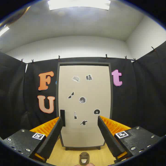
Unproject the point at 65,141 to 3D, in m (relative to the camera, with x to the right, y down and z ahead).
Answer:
(-0.128, 0.509, 0.387)

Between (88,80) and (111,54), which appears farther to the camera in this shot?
(111,54)

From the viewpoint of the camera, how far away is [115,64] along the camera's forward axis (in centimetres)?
110.0

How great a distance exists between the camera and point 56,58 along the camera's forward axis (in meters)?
1.175

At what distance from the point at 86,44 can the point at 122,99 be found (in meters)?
1.580

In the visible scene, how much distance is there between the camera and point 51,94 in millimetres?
968

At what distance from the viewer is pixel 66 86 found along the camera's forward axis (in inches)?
18.97

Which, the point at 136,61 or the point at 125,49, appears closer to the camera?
the point at 136,61

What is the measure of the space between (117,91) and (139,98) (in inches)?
16.48

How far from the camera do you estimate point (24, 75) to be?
1.036 meters

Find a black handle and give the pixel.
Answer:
(62, 117)

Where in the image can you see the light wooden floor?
(67, 156)

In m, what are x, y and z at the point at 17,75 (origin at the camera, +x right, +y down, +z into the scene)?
(-1.037, -0.146, 0.873)

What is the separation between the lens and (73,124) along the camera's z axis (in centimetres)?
42.1

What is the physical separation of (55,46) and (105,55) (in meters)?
1.262

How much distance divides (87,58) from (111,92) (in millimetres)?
827

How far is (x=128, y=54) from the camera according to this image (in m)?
1.580

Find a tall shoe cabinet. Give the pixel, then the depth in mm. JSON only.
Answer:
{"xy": [84, 92], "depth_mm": 472}

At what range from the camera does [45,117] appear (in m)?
0.871

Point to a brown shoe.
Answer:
(84, 158)

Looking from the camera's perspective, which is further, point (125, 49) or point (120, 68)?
point (125, 49)
